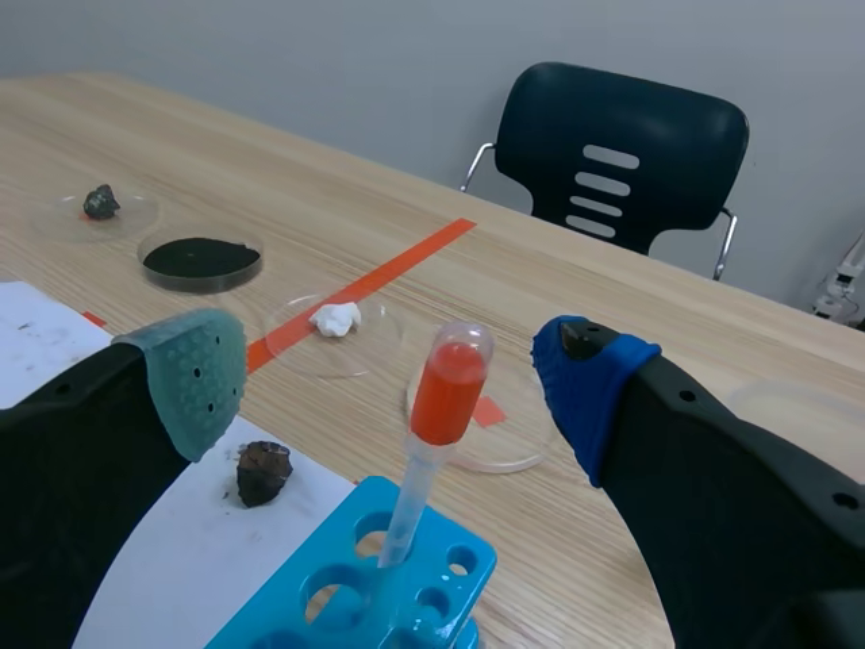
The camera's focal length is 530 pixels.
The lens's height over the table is 22.1 cm.
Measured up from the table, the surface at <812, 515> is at 17.4 cm.
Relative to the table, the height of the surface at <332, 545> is 7.4 cm.
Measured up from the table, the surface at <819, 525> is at 17.3 cm.
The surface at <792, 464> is 17.3 cm above the table.
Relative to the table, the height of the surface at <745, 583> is 15.7 cm.
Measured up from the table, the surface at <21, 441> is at 15.8 cm.
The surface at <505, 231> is 0.0 cm above the table.
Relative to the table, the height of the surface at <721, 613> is 14.8 cm.
